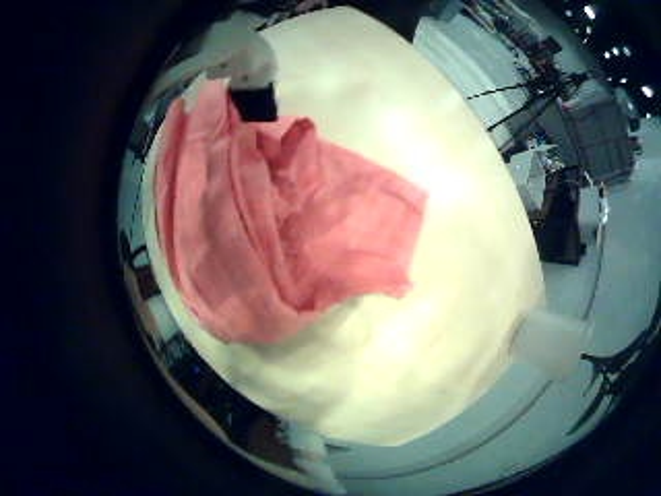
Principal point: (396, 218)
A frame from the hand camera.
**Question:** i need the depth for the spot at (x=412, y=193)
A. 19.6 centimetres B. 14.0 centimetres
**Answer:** A

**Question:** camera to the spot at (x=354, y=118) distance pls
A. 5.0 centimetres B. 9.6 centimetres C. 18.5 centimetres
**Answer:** C

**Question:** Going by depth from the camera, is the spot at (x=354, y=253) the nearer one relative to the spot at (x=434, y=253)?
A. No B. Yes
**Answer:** B

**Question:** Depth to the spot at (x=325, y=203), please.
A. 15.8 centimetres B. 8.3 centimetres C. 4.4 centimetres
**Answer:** A

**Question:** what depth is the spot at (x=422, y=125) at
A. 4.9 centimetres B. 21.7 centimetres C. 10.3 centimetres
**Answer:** B

